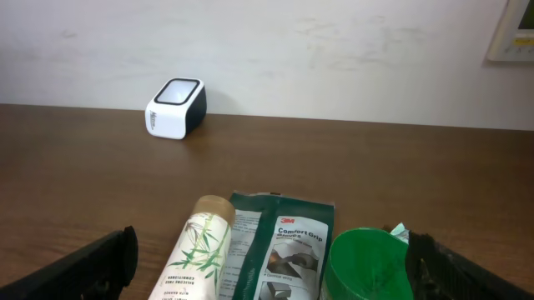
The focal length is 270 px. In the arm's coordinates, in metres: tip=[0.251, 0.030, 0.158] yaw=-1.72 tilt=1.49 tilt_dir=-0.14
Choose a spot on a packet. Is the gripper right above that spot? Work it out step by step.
Packet: at (280, 242)
Going straight down, the gripper lands: below the picture
Gap right in the picture ≈ 0.014 m
Gap up in the picture ≈ 0.139 m
Picture right, in the arm's axes = (cos(yaw), sin(yaw)) = (cos(-1.72), sin(-1.72)) = (-0.149, -0.989)
Picture up, in the arm's axes = (-sin(yaw), cos(yaw)) = (0.989, -0.149)
Move = gap right * picture right + gap up * picture up = 0.014 * (-0.149, -0.989) + 0.139 * (0.989, -0.149) = (0.135, -0.035) m
Target = tip + move = (0.251, 0.030) + (0.135, -0.035) = (0.386, -0.005) m
Length of the move = sqrt(0.135^2 + (-0.035)^2) = 0.139 m
Lined up (within 0.02 m)? 0.139 >= 0.02, so no
